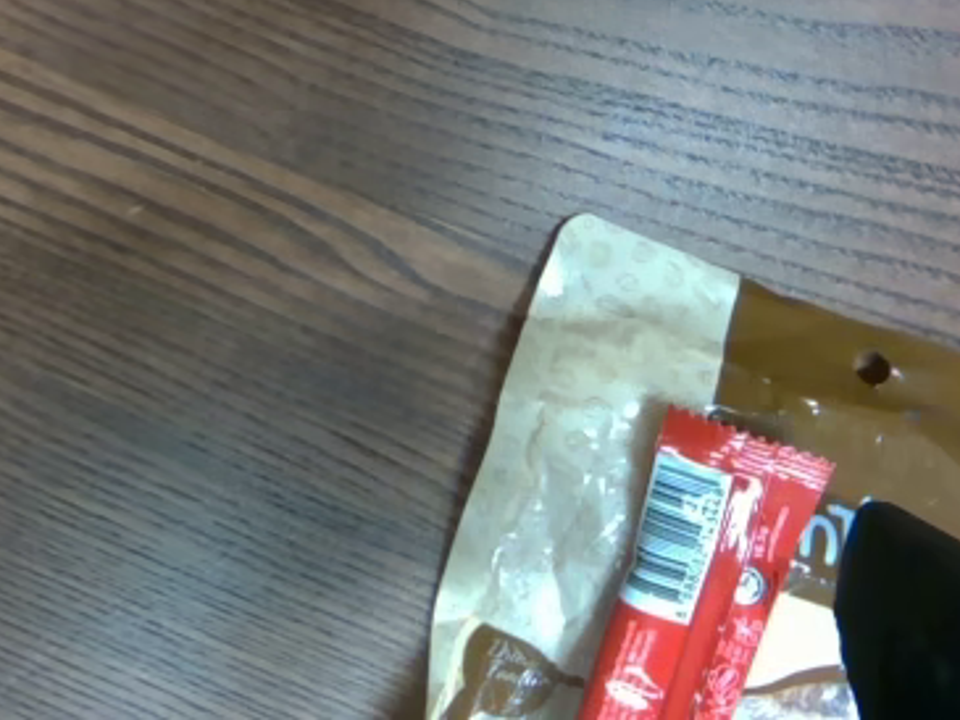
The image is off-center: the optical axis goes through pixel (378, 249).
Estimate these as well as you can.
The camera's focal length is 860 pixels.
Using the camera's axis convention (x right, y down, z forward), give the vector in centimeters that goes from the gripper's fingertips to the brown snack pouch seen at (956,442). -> [13.0, 1.0, 9.4]
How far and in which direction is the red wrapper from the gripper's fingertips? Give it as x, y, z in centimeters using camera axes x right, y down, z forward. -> [7.4, 1.4, 7.6]
